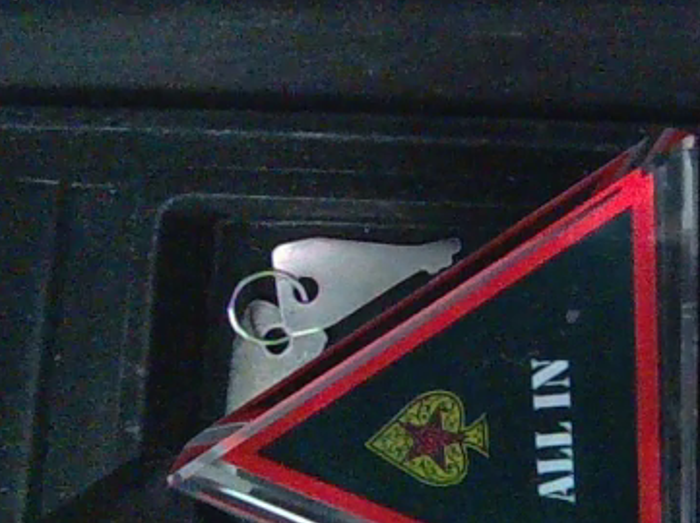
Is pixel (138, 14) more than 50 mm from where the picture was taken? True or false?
true
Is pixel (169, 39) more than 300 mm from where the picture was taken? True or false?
false
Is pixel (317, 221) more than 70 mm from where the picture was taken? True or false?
true
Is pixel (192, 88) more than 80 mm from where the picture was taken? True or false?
true
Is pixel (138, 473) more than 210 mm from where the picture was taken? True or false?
false
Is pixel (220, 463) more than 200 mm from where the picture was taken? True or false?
false
